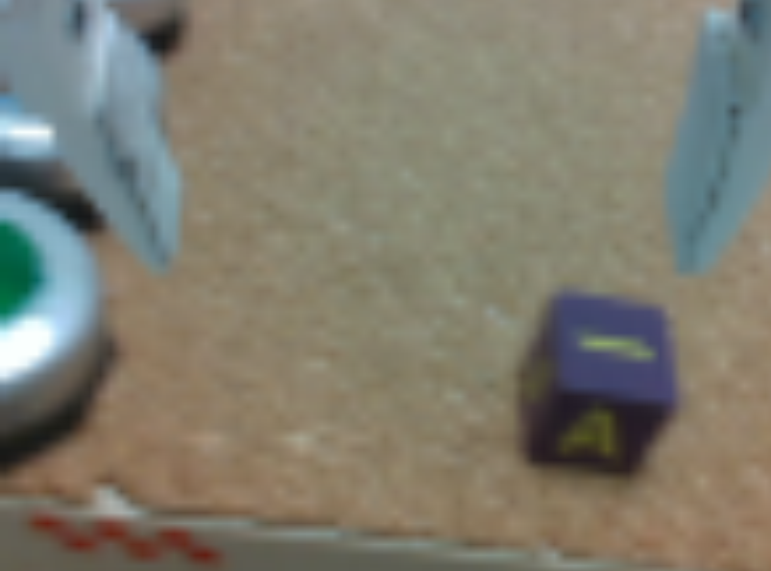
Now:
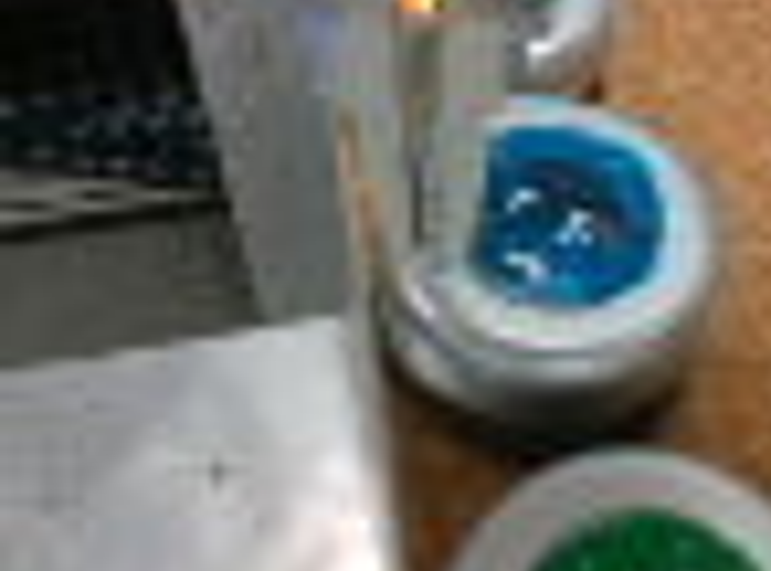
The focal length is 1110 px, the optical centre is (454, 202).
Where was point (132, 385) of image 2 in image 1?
out of view
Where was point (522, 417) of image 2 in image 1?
out of view
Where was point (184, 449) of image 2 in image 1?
out of view
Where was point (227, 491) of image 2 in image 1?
out of view
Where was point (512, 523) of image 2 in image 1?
out of view
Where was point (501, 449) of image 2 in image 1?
out of view
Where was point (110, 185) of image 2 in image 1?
out of view
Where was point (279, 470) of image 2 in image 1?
out of view
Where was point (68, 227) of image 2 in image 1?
out of view
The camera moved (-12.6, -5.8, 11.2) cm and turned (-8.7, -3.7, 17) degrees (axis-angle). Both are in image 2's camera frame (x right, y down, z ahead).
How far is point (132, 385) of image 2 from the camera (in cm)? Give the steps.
Match in image 1: out of view, so can't triangulate
Depth by eye ≈ 72.1 cm
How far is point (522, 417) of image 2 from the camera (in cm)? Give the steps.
Match in image 1: out of view, so can't triangulate
Depth by eye ≈ 21.0 cm
